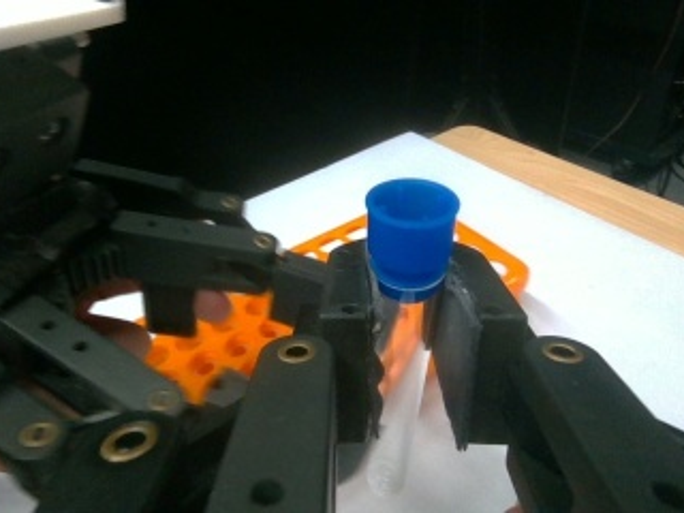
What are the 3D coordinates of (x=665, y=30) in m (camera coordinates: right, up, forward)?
(0.822, 0.572, 1.145)

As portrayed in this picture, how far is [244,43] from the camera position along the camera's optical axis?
1019 millimetres

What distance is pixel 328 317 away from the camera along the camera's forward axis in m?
0.071

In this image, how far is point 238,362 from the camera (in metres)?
0.261

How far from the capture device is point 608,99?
1308 mm

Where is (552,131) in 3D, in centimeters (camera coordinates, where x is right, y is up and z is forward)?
(66.2, 39.2, 143.4)

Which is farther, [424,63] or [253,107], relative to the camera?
[424,63]

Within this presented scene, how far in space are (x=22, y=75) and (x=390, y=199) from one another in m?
0.106

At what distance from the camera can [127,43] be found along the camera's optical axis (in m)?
0.859

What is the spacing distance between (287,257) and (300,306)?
16 millimetres

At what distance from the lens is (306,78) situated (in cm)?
116.7

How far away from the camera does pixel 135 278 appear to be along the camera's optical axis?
150 mm

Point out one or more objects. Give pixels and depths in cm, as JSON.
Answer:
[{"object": "blue-capped tube", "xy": [407, 321], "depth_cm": 8.3}]

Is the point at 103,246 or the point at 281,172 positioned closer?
the point at 103,246

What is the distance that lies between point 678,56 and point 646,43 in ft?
0.372

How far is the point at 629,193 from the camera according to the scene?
451 millimetres

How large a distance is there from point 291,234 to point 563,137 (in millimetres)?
1309

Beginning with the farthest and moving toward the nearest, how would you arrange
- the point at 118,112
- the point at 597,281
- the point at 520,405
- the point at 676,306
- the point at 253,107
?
the point at 253,107 > the point at 118,112 > the point at 597,281 > the point at 676,306 > the point at 520,405
